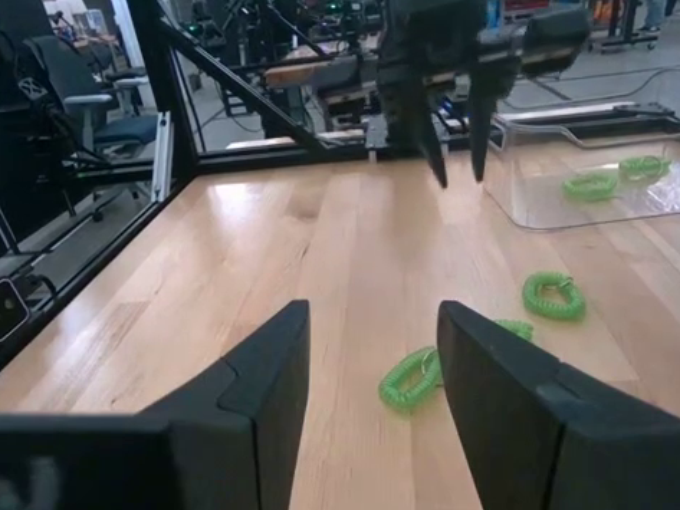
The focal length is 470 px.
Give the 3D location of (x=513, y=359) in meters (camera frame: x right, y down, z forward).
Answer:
(0.028, 0.017, 0.075)

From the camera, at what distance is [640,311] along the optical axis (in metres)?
0.35

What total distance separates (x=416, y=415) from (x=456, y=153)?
51.9 cm

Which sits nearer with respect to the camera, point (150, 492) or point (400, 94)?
point (150, 492)

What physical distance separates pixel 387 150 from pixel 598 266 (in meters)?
0.40

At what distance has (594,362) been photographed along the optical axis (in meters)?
0.31

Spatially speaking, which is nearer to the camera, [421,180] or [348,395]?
[348,395]

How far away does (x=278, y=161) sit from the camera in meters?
0.77

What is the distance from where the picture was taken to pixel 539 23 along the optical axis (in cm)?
31.0

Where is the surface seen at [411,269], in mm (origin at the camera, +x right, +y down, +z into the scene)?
(67, 13, 438)

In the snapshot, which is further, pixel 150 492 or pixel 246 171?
pixel 246 171

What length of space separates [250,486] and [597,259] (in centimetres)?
42.9

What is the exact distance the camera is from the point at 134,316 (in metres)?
0.42

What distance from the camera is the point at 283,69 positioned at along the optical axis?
2.04m

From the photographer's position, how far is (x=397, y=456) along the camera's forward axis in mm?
261

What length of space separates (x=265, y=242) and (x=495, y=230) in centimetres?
25.0

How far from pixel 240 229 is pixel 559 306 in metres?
0.36

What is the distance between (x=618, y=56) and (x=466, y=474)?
5.70 meters

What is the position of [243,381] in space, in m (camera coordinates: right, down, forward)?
(-0.014, 0.019, 0.068)

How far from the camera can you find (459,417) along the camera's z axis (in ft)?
0.30

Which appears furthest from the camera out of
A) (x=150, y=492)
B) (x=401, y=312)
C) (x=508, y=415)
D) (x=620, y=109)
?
(x=620, y=109)

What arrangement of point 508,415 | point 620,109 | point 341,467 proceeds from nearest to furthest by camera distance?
1. point 508,415
2. point 341,467
3. point 620,109

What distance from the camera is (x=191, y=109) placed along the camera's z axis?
2.522ft
